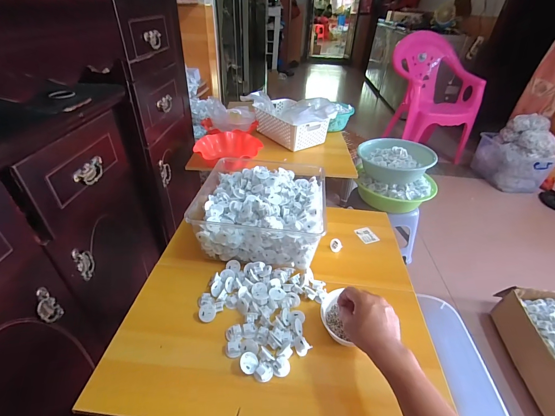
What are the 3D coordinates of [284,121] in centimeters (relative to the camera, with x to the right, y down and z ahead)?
(2.5, -31.0, 101.6)

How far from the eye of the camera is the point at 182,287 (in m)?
0.63

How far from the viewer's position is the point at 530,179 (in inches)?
66.71

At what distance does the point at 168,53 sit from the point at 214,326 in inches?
30.15

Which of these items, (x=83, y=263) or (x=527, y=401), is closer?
(x=83, y=263)

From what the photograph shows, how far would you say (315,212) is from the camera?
26.33 inches

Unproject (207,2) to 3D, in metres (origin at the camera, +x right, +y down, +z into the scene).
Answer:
(-0.374, -1.098, 1.501)

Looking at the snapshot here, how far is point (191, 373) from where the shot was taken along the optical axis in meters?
0.48

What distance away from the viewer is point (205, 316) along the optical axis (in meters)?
0.55

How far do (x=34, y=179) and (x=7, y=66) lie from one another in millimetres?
178

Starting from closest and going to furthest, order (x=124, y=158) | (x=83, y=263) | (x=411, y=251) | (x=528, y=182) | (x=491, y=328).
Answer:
(x=83, y=263) < (x=124, y=158) < (x=491, y=328) < (x=411, y=251) < (x=528, y=182)

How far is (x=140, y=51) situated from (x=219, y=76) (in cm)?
123.5

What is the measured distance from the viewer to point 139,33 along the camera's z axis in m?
0.67

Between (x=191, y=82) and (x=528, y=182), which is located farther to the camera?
(x=528, y=182)

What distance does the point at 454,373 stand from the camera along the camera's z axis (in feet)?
2.69

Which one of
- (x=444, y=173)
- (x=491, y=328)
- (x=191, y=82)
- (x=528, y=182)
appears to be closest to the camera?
(x=491, y=328)

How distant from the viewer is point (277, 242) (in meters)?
0.61

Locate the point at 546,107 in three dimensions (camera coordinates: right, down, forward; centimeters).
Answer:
(159.2, -59.7, 169.3)

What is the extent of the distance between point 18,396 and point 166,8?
951 mm

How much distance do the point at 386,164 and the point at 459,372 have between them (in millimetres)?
695

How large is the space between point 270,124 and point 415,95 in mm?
1172

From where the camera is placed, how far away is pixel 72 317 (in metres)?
0.61

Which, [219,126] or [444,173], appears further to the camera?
[444,173]
